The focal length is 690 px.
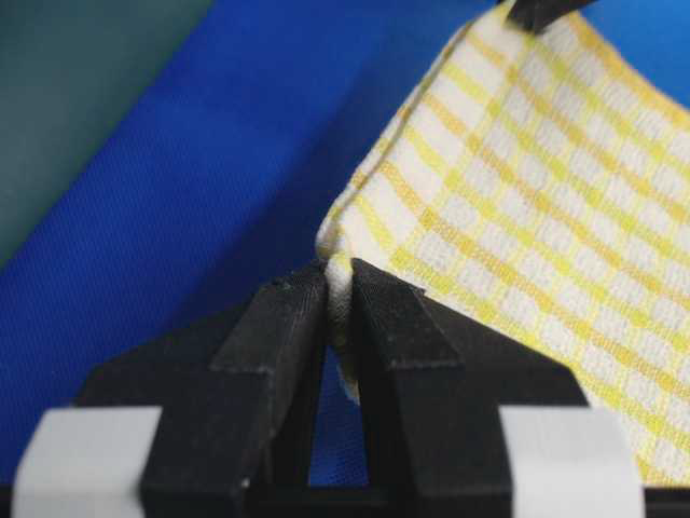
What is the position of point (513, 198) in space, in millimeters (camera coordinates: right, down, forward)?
(55, -17, 208)

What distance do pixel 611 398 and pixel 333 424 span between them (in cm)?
7.8

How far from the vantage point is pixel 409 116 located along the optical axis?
0.652ft

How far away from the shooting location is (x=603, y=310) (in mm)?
198

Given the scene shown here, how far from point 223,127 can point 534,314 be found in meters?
0.12

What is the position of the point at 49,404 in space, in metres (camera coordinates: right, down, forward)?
(-0.082, 0.043, 0.198)

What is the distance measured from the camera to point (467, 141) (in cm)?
21.0

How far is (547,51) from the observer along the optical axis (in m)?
0.23

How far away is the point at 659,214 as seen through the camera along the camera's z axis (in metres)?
0.21

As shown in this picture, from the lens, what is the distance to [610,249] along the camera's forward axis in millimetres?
206

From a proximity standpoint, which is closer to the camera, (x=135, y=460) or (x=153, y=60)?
(x=135, y=460)

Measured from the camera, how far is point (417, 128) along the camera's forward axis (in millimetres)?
197

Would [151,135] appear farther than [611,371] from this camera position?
Yes

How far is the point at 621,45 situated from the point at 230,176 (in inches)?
5.73

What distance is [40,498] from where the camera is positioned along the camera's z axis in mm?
64

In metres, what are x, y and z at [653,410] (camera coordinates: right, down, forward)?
(0.089, 0.043, 0.189)

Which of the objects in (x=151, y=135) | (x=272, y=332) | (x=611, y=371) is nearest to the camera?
(x=272, y=332)

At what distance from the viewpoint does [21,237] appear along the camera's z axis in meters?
0.21

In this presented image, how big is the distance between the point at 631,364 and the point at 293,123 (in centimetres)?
13.0

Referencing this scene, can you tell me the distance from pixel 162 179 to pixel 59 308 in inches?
2.06

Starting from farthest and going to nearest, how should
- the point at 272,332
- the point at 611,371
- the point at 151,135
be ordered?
the point at 151,135 → the point at 611,371 → the point at 272,332

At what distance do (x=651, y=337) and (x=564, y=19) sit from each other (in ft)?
0.35

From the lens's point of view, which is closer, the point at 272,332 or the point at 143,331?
the point at 272,332
